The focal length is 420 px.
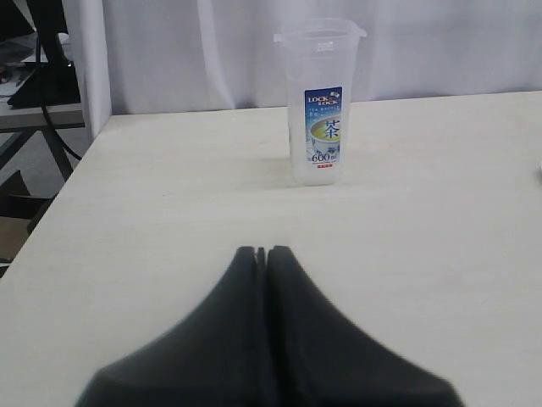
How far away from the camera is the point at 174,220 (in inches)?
17.50

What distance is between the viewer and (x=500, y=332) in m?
0.31

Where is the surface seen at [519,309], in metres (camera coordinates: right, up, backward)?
(0.195, -0.098, -0.329)

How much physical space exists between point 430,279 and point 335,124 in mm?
179

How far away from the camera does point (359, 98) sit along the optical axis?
2.226 ft

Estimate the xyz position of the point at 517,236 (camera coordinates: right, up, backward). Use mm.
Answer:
(234, -50, -398)

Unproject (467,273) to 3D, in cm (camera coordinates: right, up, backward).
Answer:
(17.1, -7.7, -36.3)

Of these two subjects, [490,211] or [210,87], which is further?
[210,87]

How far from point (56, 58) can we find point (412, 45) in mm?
601

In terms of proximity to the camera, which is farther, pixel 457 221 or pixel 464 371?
pixel 457 221

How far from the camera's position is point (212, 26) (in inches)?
23.72

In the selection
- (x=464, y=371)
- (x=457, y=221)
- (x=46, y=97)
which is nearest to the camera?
(x=464, y=371)

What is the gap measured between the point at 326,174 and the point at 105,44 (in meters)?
0.38

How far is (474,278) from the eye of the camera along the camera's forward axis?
35.8 cm

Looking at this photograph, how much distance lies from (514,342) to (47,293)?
377 mm

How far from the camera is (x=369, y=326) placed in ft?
1.06

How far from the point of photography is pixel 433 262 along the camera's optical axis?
0.38 meters

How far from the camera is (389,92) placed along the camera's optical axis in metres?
0.68

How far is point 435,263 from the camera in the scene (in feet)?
1.23

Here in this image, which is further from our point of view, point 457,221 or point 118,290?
point 457,221

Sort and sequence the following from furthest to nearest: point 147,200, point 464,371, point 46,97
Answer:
point 46,97, point 147,200, point 464,371

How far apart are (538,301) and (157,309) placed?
0.31 m

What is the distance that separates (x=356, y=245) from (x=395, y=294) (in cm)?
6.4
